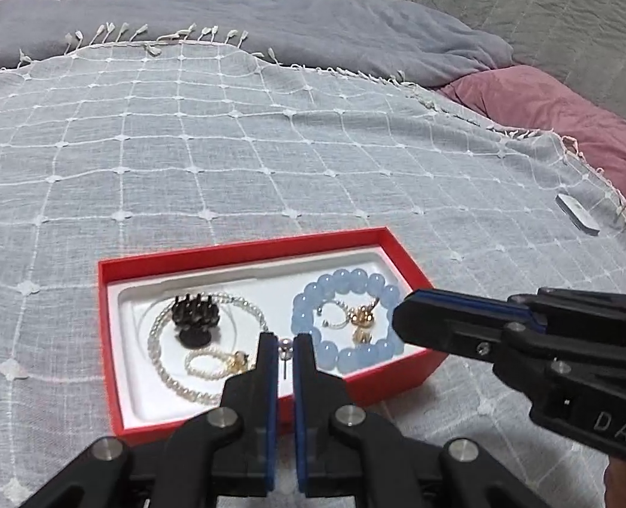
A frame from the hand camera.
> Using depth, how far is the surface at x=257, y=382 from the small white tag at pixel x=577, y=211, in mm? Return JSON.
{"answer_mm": 642}
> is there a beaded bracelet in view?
yes, a light blue one
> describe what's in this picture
A black gripper is held over an open red box with a white inside, holding bracelets, other small jewelry and a black hair claw, on a grey checked cloth with a tasselled edge.
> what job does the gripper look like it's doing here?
picking up or placing small jewelry
